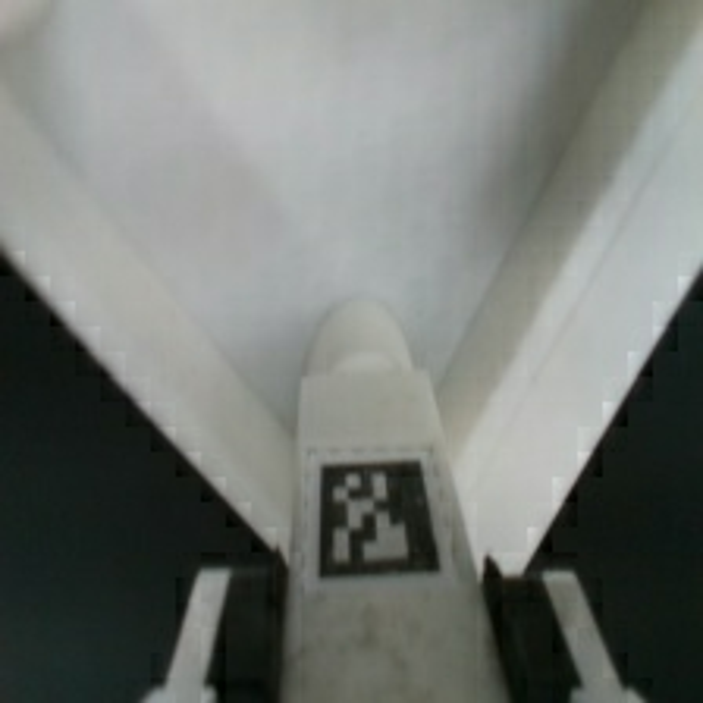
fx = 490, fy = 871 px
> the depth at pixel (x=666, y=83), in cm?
approx. 11.3 centimetres
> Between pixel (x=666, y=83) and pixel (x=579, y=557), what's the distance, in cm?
approx. 9.3 centimetres
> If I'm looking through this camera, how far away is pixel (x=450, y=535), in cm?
approx. 7.8 centimetres
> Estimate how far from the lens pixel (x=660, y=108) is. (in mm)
approx. 114 millimetres
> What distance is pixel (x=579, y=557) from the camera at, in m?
approx. 0.169 metres
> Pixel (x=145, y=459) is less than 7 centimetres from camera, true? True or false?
false
